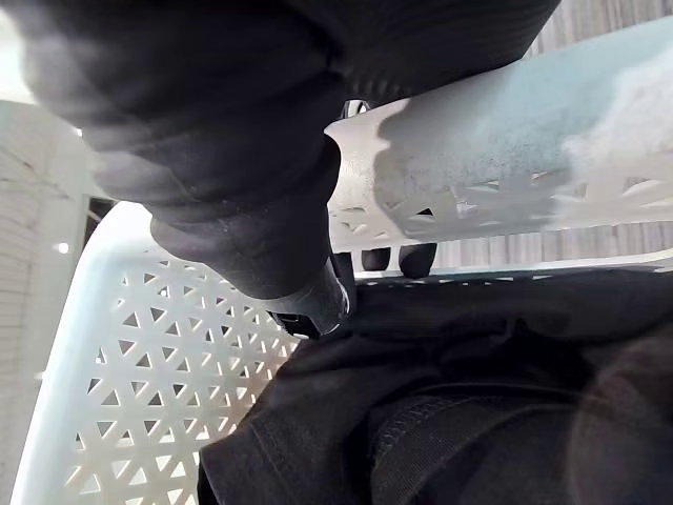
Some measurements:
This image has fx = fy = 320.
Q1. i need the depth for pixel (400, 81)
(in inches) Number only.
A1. 3.1

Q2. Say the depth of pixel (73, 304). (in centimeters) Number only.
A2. 11.6

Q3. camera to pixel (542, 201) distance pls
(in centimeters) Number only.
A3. 7.6

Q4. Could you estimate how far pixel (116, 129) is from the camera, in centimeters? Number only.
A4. 4.5

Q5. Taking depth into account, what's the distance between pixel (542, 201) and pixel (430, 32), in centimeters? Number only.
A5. 4.6

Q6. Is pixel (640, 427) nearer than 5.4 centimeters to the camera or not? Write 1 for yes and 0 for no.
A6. 0

